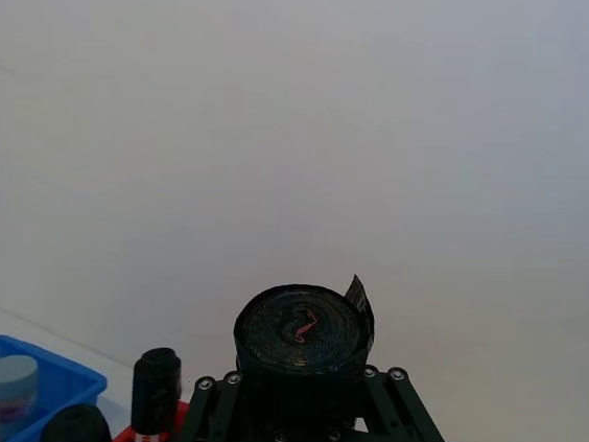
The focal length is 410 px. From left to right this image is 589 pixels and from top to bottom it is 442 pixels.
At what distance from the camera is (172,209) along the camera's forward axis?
52.3 cm

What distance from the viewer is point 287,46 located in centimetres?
43.9

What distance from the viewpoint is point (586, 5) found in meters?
0.337

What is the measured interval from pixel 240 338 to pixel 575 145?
0.357 m

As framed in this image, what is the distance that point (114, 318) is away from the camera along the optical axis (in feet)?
1.935

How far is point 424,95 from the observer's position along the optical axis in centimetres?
39.4

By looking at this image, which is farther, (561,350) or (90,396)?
(90,396)

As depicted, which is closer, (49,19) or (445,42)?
(445,42)

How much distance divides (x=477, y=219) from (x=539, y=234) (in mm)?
53

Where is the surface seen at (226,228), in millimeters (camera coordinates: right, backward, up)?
(-83, -499, -9)

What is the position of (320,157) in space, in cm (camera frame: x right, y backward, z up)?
(2.7, -44.3, 6.9)

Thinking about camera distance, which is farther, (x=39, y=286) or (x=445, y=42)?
(x=39, y=286)

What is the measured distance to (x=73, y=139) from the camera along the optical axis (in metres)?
0.566

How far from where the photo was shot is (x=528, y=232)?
377 millimetres

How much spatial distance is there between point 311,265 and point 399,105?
194mm

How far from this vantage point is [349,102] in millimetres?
423

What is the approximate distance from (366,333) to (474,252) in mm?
307

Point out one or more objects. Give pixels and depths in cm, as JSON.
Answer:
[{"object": "tub", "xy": [7, 389], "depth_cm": 40.7}]
